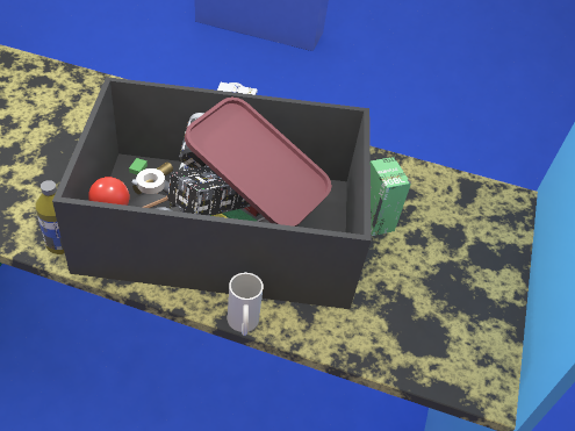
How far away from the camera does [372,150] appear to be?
1.75 metres

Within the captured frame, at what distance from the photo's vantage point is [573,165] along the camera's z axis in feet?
4.75

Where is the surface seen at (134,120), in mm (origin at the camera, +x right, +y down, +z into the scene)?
(-364, -226, 1556)

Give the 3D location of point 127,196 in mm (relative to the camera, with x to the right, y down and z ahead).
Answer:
(-320, -38, 1300)

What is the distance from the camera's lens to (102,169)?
149.9cm

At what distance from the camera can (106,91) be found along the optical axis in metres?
1.46

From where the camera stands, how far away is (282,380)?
7.536 ft

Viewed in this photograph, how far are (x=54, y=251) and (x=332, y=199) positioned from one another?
0.66m

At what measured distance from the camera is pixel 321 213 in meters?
1.57

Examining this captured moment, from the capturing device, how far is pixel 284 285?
134.3 centimetres

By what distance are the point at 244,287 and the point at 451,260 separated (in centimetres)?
50.0

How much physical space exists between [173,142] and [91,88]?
0.38m

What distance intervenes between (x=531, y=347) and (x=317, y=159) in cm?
64.0

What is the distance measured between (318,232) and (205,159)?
0.29 m

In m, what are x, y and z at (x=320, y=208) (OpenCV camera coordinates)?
(0.077, -0.016, 1.578)

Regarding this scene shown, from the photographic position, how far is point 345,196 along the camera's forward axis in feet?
5.29

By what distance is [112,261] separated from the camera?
1330mm
